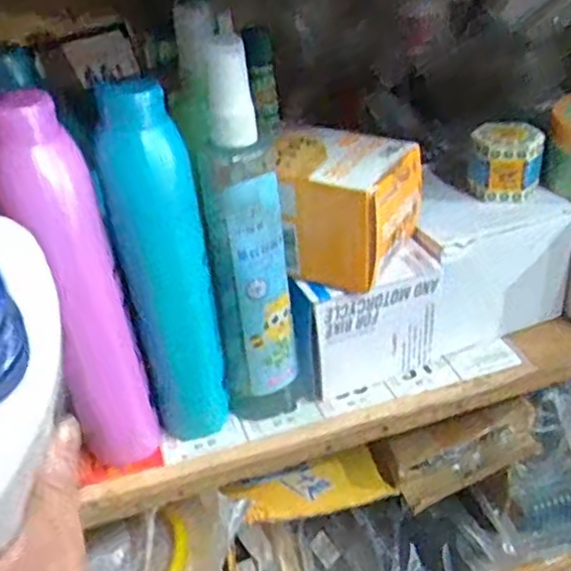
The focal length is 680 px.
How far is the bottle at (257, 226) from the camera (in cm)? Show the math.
Endpoints: (220, 33), (269, 419)
Actual size ≈ 22.2 cm
Apparent size = √((269 − 220)² + (419 − 33)²) = 389 px
Distance = focal length × actual size / apparent size = 680 × 22.2 / 389 = 38.8 cm
